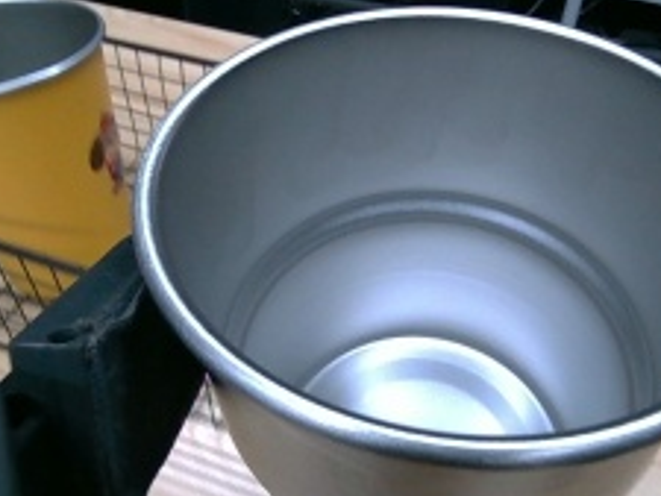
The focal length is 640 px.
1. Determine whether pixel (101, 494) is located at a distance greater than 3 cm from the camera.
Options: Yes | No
Yes
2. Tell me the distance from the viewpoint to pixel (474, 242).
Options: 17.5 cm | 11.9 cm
11.9 cm
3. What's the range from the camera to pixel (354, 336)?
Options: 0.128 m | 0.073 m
0.128 m
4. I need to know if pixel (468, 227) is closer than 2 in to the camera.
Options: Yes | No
No
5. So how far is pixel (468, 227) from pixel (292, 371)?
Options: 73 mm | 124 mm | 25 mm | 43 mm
43 mm
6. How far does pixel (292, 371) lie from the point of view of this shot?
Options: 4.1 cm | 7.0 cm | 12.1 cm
12.1 cm
